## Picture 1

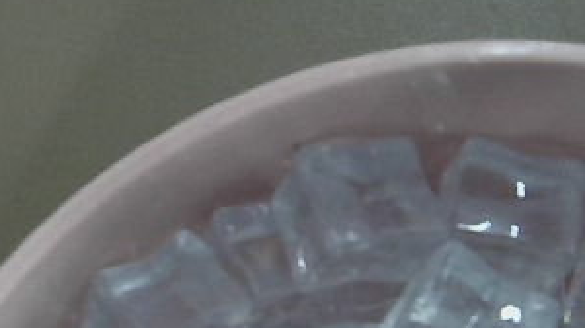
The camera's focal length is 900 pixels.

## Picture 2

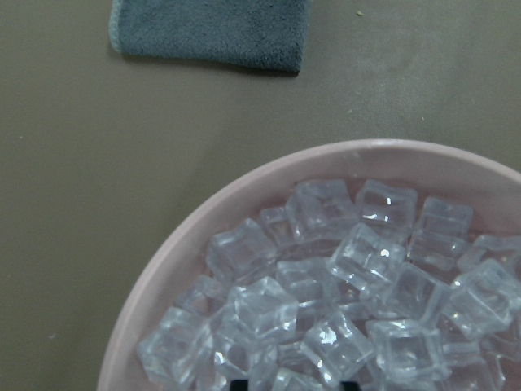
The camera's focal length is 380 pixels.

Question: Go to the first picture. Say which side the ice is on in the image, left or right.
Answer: right

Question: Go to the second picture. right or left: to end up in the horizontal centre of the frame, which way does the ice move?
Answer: left

